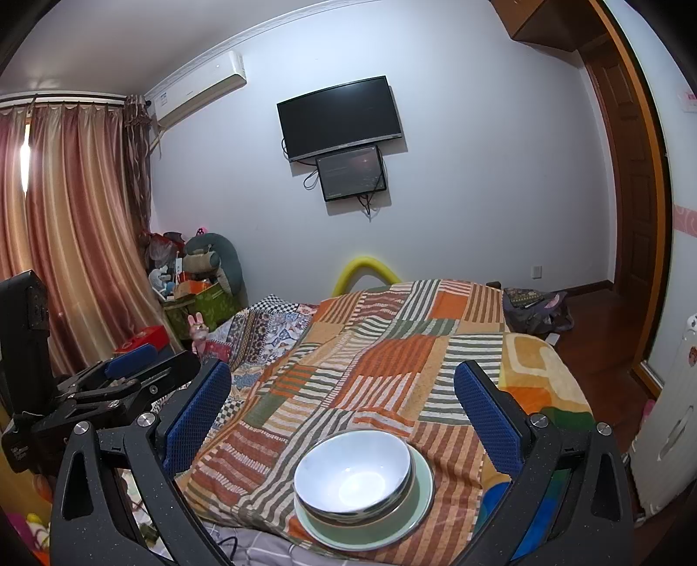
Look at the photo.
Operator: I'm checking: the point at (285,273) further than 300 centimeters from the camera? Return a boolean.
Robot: False
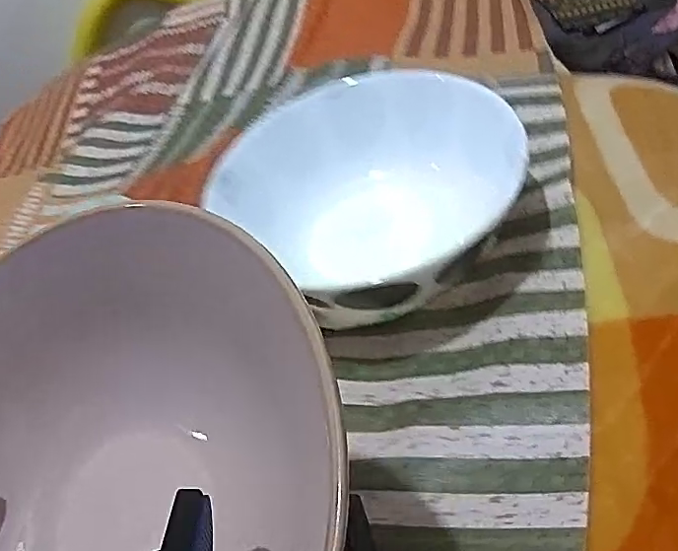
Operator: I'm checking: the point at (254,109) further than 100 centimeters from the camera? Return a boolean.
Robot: False
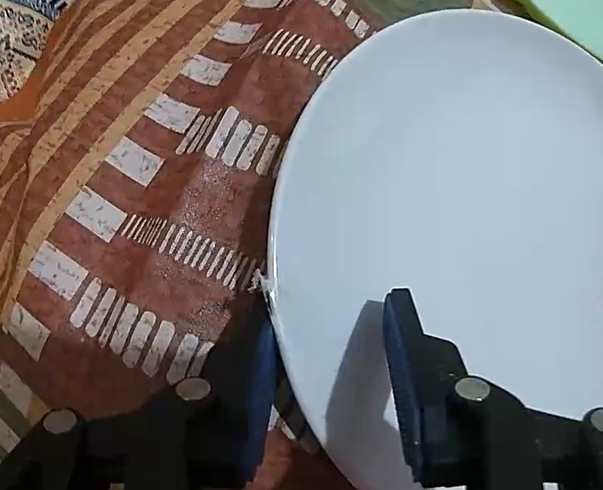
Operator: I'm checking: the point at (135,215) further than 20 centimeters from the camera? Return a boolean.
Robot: False
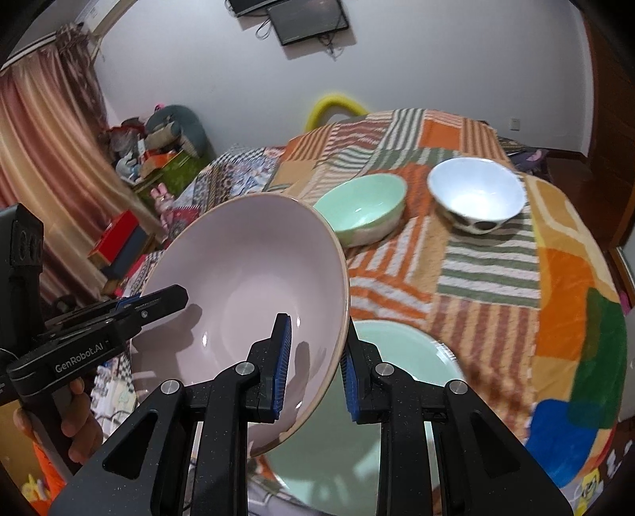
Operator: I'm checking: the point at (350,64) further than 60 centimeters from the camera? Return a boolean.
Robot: True
